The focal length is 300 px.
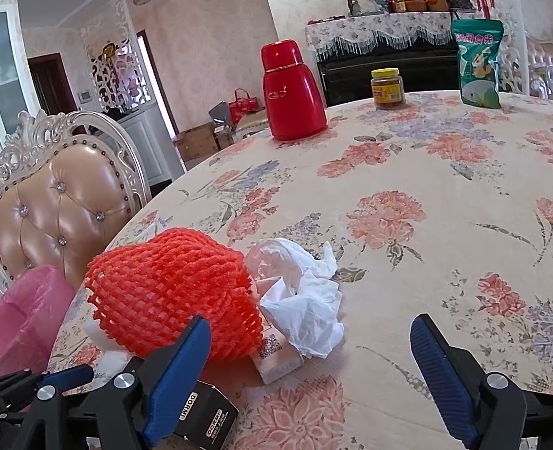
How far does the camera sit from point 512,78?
5.315 ft

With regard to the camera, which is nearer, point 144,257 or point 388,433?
point 388,433

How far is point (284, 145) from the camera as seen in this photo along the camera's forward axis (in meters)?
0.658

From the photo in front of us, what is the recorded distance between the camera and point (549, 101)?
569 millimetres

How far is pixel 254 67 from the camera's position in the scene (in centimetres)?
359.0

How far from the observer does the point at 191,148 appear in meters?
3.968

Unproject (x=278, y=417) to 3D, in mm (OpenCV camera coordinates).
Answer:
(-2, 123, 165)

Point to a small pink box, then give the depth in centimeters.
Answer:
[277,355], 19.2 centimeters

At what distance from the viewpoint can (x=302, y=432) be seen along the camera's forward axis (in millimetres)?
151

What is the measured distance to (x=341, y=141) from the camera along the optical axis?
22.74 inches

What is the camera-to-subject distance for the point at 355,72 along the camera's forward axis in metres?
2.006

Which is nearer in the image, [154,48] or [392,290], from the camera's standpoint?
[392,290]

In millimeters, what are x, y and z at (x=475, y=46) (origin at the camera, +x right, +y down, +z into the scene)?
(480, -466, 532)

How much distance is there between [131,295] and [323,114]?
0.614 m

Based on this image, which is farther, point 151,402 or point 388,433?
point 388,433

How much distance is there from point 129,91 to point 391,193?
138.66 inches

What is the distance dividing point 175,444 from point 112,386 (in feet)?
0.465

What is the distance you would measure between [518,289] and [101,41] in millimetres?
3925
